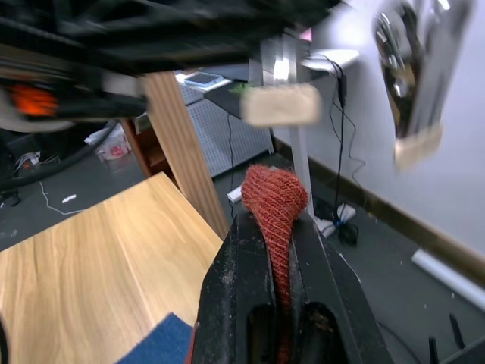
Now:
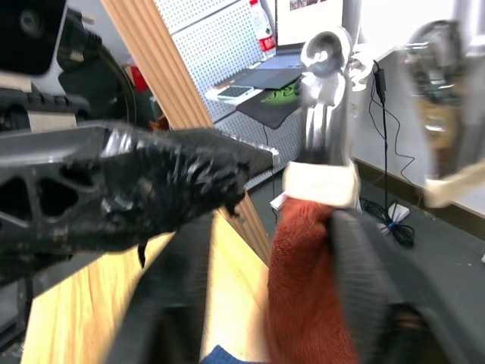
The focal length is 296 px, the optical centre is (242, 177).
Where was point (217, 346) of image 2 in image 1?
[170, 313]
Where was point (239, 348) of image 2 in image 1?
[191, 316]
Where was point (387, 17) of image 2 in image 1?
[354, 27]
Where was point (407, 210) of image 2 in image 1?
[353, 211]
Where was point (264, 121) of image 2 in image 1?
[230, 110]
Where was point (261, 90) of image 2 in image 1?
[229, 80]
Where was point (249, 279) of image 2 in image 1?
[205, 254]
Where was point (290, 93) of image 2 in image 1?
hidden
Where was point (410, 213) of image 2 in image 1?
[356, 214]
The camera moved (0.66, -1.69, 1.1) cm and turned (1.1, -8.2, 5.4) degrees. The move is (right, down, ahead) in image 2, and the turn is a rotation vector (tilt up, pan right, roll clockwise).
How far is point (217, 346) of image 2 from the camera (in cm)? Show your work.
Match in image 1: (170, 313)
Lens distortion: small
Without the rotation = (170, 313) rotated by (-1.1, 8.2, -5.4) degrees = (226, 321)
Shift in y = 321 - 346 = -25 px
Pixels from centre = 321 - 177 = 144 px
Depth = (focal length × move down - pixels from centre × move ahead) / shift = (296 × (-1.69) - 144 × 1.1) / (-25) = (-500.24 - 158.4) / (-25) = -658.64 / (-25) = 26.3 cm
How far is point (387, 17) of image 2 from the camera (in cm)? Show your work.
Match in image 1: (354, 27)
Lens distortion: small
Without the rotation = (354, 27) rotated by (-1.1, 8.2, -5.4) degrees = (388, 12)
Shift in y = 12 - 17 = -5 px, too small to triangulate
Estimated depth ≈ 85.0 cm
